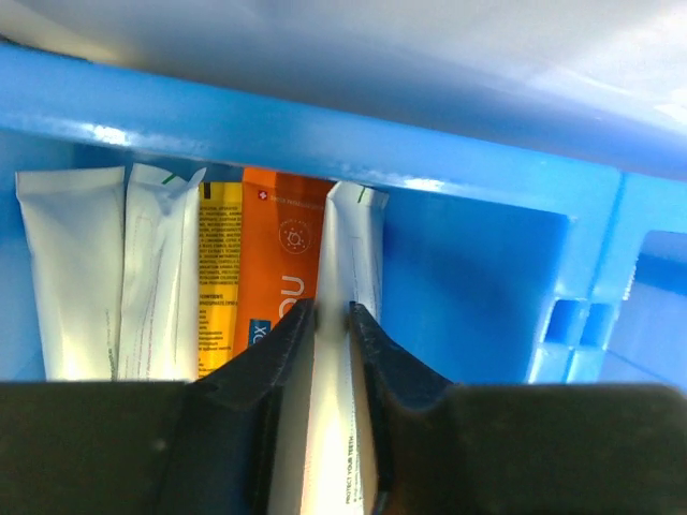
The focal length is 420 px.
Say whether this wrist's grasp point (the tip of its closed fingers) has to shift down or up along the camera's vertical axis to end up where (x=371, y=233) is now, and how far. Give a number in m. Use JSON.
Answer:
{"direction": "up", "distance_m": 0.029}

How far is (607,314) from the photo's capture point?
9.8 cm

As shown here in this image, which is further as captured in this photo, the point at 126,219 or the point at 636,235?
the point at 126,219

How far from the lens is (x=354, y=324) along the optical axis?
119mm

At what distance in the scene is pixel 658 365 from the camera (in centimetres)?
20.9

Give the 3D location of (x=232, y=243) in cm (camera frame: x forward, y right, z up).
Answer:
(16.6, -4.0, 0.7)

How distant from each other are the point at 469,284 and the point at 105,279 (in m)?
0.121

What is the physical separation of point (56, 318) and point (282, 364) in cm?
8.7

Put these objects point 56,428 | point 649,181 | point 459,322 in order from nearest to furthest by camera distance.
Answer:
point 56,428 → point 649,181 → point 459,322

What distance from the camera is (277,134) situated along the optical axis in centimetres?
7.0

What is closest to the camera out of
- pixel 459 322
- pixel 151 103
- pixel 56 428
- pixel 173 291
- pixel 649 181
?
pixel 56 428

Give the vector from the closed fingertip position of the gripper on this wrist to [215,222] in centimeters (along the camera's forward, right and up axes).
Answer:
(1.5, -4.6, 3.3)

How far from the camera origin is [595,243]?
91 millimetres

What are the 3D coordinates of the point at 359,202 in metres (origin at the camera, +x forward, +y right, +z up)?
(0.154, 0.009, 0.022)

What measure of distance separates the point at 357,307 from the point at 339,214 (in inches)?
1.37

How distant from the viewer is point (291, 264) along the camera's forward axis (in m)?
0.158

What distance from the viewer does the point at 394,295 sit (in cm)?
16.4

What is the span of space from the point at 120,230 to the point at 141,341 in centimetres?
4.2

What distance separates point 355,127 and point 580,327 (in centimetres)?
7.0

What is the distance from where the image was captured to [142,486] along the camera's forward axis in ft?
0.096

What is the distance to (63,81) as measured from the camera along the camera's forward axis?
2.38 inches

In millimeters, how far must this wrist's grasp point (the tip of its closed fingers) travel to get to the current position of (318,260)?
23

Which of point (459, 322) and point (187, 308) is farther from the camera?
point (187, 308)

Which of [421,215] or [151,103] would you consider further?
[421,215]

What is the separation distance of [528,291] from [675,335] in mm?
164

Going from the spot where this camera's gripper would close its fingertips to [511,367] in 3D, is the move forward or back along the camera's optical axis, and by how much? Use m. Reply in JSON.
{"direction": "back", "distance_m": 0.048}

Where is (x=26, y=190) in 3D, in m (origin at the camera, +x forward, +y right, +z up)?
(0.118, -0.087, 0.020)
